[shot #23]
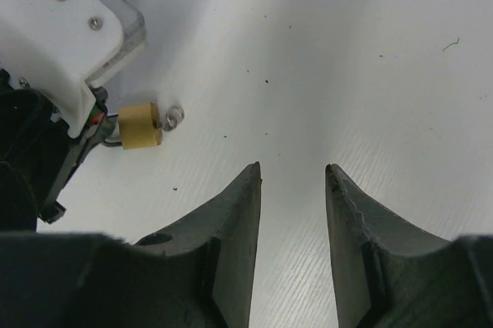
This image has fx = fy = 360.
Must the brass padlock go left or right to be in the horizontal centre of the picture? right
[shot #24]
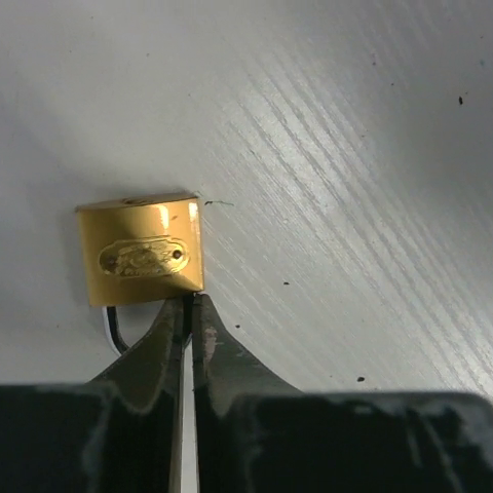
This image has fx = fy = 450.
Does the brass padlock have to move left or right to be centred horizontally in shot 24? right
